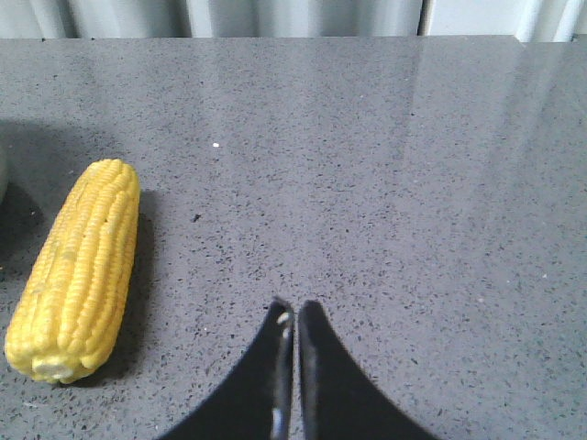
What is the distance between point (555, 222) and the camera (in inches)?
12.95

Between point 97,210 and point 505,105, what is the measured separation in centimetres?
39.6

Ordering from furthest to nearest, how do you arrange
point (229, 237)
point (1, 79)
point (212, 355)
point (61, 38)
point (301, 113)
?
point (61, 38)
point (1, 79)
point (301, 113)
point (229, 237)
point (212, 355)

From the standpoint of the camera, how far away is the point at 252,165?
0.383m

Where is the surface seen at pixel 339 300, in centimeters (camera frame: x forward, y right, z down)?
(27.6, 2.6, 5.5)

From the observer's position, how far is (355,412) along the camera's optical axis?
68 mm

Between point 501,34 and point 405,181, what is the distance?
0.372m

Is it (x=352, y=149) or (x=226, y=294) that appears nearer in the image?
(x=226, y=294)

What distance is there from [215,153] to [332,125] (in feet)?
0.385

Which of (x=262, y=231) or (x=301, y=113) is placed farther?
(x=301, y=113)

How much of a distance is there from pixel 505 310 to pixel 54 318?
246mm

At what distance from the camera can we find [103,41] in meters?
0.585

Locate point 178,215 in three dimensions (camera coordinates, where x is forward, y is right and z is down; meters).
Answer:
(0.334, -0.088, 0.004)

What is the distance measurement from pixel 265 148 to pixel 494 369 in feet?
0.824

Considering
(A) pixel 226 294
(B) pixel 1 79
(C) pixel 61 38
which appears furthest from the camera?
(C) pixel 61 38

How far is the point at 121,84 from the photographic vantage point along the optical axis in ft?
1.622

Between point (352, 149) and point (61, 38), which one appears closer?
point (352, 149)

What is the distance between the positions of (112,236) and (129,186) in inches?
2.16

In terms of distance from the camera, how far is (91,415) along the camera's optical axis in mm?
225

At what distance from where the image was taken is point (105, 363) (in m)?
0.245

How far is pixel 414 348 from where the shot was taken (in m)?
0.251

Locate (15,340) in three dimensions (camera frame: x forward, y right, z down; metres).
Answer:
(0.213, -0.132, 0.061)

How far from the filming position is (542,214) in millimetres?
335
